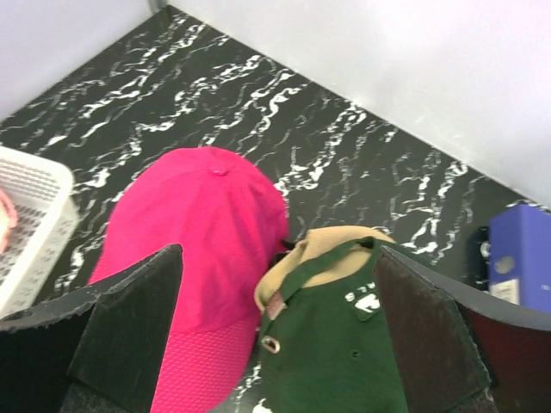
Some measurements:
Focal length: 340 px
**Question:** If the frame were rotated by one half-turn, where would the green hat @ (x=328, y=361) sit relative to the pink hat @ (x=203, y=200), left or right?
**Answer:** Left.

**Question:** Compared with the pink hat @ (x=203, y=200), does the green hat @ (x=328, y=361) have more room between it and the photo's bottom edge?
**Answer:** No.

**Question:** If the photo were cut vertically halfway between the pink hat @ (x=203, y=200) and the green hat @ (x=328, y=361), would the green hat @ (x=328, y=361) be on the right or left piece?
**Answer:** Right.

